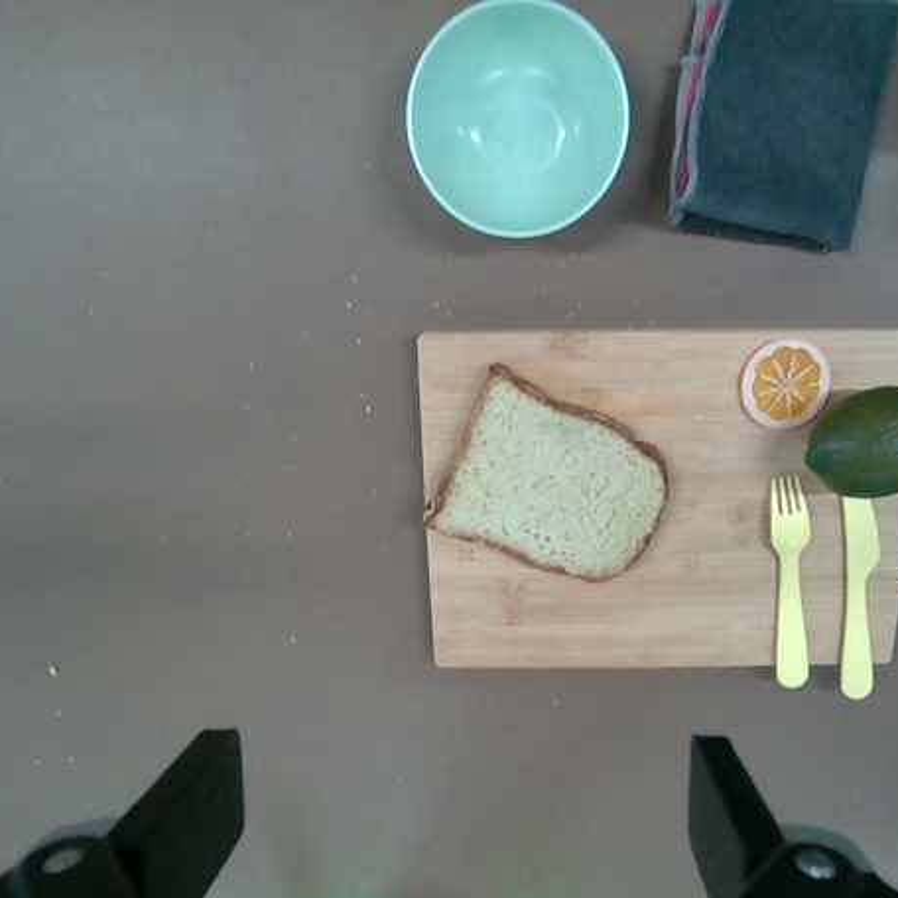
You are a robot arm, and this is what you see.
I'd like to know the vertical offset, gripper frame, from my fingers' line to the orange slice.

Up 83 millimeters.

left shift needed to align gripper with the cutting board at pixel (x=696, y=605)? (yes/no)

No.

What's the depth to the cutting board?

538 millimeters.

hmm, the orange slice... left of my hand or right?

Right.

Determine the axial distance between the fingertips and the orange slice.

330 millimeters.

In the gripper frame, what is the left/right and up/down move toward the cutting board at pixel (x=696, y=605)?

Right 137 millimeters and down 75 millimeters.

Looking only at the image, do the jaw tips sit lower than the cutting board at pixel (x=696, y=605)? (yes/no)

Yes.

